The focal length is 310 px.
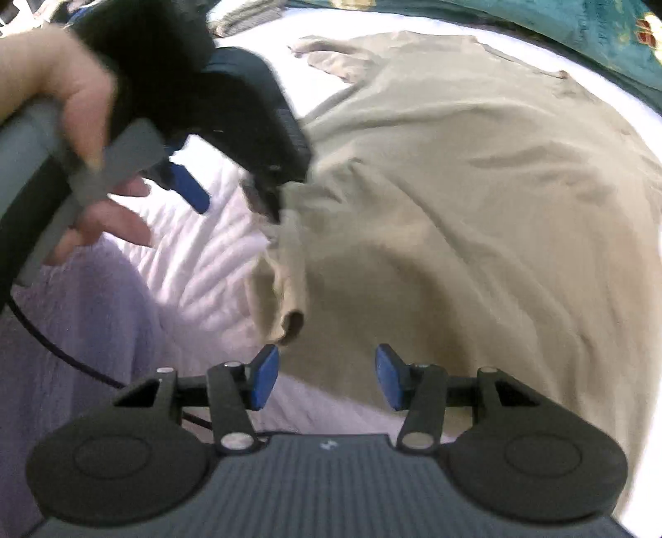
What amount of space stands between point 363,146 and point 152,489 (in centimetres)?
29.1

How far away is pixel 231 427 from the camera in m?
0.061

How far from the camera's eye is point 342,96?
30.5 cm

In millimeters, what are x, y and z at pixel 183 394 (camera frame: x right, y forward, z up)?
(-46, 81, -33)

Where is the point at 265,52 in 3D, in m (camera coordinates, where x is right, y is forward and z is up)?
(-0.115, 0.378, 0.372)

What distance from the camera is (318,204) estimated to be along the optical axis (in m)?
0.249

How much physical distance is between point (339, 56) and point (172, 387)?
0.447 metres

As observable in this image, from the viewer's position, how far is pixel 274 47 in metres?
0.385

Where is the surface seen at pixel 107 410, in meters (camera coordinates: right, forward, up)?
(-0.057, 0.056, -0.031)

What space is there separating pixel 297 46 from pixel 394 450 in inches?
20.78

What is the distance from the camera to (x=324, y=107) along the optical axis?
30.0cm

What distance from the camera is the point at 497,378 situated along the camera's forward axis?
0.083 m

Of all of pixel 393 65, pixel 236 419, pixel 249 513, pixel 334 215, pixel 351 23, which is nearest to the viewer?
pixel 249 513

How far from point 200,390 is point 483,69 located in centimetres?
48.9

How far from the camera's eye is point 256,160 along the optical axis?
0.148 metres

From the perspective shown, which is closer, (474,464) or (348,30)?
(474,464)

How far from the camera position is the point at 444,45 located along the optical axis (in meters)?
0.362

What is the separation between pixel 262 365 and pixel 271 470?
57 millimetres

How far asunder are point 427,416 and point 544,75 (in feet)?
1.786

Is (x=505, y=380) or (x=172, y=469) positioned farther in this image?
(x=505, y=380)

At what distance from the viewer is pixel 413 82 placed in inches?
12.08

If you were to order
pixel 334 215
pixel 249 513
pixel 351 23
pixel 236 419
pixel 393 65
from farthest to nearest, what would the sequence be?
pixel 351 23 → pixel 393 65 → pixel 334 215 → pixel 236 419 → pixel 249 513
